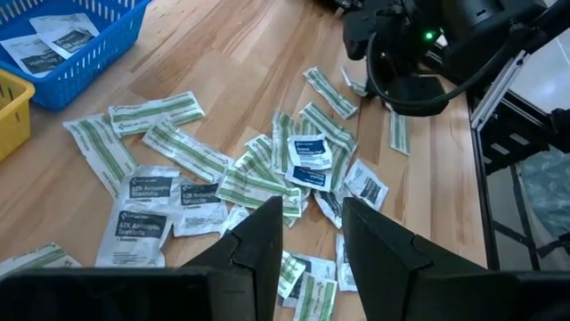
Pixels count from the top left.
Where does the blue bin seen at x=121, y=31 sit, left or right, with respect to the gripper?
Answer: Left.
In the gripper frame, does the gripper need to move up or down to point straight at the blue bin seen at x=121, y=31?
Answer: Up.
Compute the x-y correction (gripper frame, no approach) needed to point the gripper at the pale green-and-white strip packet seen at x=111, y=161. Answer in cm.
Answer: Left by 16.5 centimeters / down by 3.0 centimeters.
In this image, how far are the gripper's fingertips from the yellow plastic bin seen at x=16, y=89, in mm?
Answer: 238 millimeters.
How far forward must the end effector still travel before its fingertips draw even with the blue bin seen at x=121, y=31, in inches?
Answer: 8.0 inches.
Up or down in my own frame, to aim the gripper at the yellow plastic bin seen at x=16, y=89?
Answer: Up.
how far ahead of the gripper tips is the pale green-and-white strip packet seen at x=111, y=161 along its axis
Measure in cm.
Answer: 14.1 centimeters.
